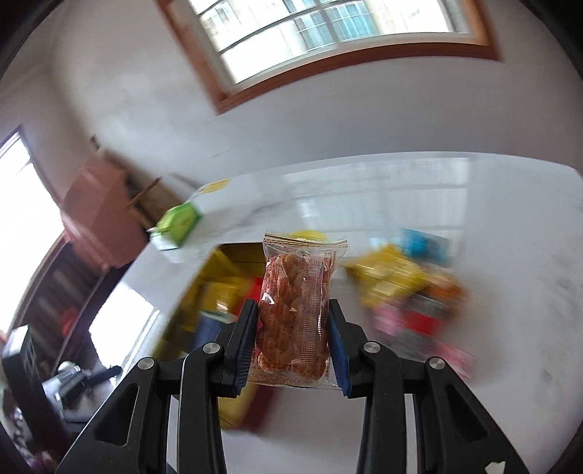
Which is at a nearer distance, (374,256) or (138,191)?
(374,256)

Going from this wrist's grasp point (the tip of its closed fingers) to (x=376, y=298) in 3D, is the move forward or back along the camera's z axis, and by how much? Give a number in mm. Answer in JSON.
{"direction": "forward", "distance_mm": 76}

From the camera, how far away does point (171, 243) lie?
1.748 feet

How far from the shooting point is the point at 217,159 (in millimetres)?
1383

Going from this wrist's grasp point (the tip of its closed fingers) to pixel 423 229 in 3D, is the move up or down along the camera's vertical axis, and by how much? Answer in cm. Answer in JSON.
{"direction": "up", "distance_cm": 6.2}

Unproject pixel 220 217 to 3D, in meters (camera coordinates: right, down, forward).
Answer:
(-0.181, -0.077, 0.555)

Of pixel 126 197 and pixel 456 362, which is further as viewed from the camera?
pixel 126 197

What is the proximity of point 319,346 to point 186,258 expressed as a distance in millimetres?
461

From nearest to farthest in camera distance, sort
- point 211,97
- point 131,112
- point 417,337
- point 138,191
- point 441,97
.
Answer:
point 417,337 → point 441,97 → point 211,97 → point 131,112 → point 138,191

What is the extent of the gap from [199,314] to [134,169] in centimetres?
224.6

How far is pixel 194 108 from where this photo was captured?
1119 millimetres

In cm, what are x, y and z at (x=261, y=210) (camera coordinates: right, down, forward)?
(-6.4, -8.3, 49.3)

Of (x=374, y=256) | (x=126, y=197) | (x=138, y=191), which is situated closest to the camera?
(x=374, y=256)

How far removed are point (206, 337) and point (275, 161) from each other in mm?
1179

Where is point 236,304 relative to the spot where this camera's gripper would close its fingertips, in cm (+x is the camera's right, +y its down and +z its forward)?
(-7.3, 3.9, 15.7)

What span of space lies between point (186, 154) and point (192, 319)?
151.2 cm

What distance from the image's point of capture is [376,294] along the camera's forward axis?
0.209 metres

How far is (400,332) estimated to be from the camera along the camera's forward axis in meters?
0.171

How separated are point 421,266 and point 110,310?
73.2cm

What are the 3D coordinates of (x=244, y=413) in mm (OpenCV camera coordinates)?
(-47, 170, 181)

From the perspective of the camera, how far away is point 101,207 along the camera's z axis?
1.550m

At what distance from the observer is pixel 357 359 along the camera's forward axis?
71 millimetres

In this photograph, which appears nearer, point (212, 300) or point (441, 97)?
point (212, 300)

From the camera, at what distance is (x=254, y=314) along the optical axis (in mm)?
102

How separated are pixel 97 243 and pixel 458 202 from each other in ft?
8.214

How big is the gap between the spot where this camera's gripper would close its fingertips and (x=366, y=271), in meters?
0.133

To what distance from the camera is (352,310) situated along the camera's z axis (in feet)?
0.800
